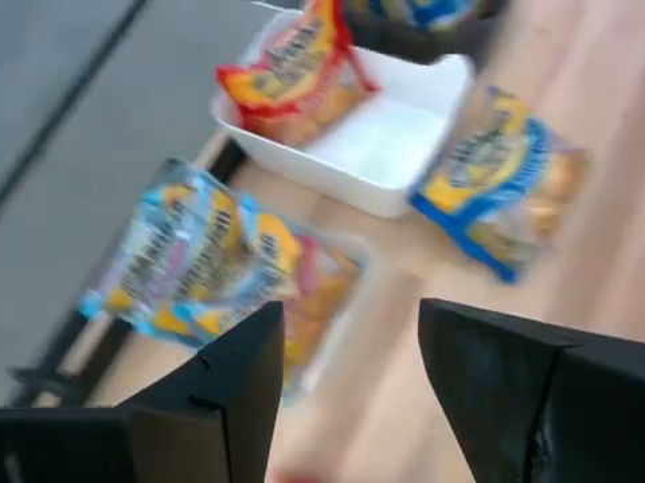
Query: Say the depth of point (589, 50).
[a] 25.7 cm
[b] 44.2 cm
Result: [b] 44.2 cm
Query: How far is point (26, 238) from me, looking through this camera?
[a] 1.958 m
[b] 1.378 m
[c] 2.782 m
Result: [b] 1.378 m
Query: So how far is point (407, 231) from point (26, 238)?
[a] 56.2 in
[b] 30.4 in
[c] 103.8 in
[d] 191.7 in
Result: [a] 56.2 in
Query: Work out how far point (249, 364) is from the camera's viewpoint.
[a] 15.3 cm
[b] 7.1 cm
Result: [b] 7.1 cm
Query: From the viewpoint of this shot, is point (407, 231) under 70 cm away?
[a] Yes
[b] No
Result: [a] Yes
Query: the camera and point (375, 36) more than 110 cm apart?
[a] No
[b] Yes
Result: [a] No
